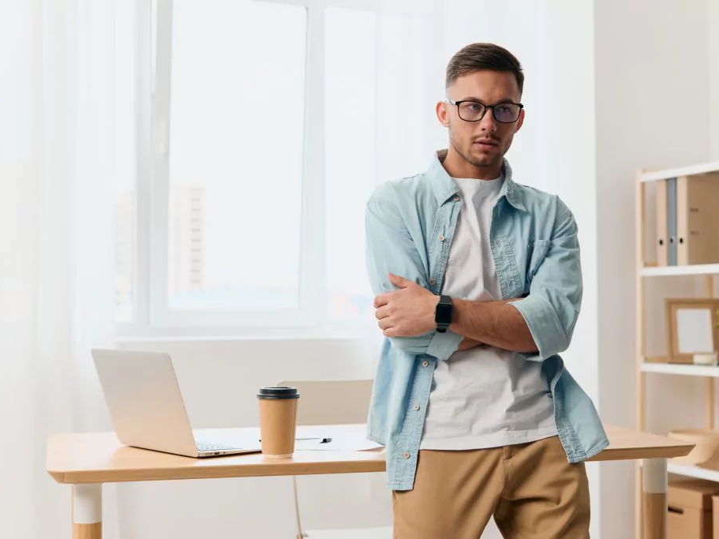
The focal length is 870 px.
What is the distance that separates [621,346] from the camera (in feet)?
10.7

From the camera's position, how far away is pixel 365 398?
243 cm

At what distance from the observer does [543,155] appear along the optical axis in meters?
3.42

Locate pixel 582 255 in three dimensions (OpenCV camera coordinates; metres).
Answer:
(0.83, -0.05, 3.26)

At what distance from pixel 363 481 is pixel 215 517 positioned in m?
0.53

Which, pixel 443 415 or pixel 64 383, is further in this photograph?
pixel 64 383

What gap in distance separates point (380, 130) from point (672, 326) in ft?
4.25

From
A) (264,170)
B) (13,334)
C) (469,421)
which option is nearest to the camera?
(469,421)

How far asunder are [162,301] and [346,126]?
3.10ft

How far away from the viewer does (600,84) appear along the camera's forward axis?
3.25m

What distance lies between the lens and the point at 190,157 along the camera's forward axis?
3225 millimetres

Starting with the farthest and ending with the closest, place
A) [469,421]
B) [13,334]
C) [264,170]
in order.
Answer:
[264,170] → [13,334] → [469,421]

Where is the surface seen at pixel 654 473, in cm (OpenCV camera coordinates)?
(68, 47, 201)

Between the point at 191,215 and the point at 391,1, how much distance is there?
1.07m

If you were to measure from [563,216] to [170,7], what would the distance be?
2.02m

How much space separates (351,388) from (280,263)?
40.2 inches

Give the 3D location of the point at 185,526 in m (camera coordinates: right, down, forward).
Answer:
(-0.59, 0.88, 2.99)

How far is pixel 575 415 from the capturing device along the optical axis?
5.11 feet

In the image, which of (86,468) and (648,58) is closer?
(86,468)

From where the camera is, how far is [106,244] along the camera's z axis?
2854 mm

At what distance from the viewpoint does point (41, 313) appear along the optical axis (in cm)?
276

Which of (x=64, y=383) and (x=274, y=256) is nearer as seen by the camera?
(x=64, y=383)

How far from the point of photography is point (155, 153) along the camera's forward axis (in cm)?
313
